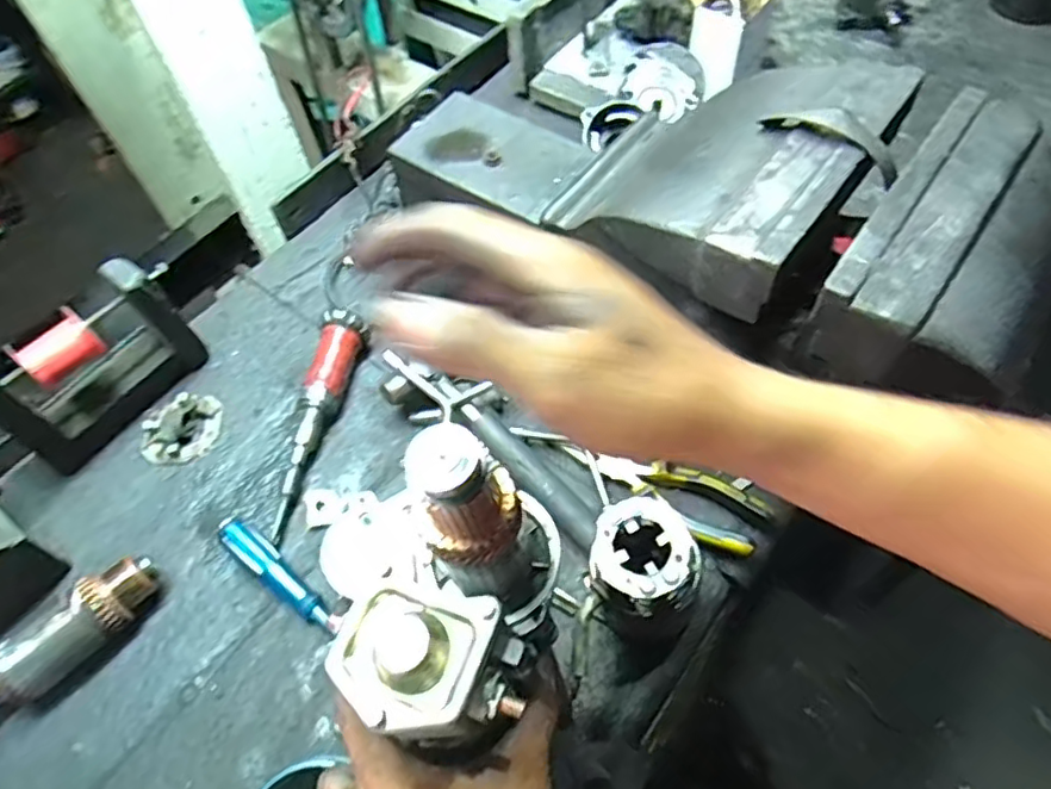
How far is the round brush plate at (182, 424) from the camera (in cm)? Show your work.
Edges: (140, 428), (221, 428)
True size ≈ 7.4 cm
Size in the image = 221 - 140 = 81 px
Focal length ≈ 710 px
Distance = focal length * true size / size in the image = 710 * 7.4 / 81 = 64.9 cm
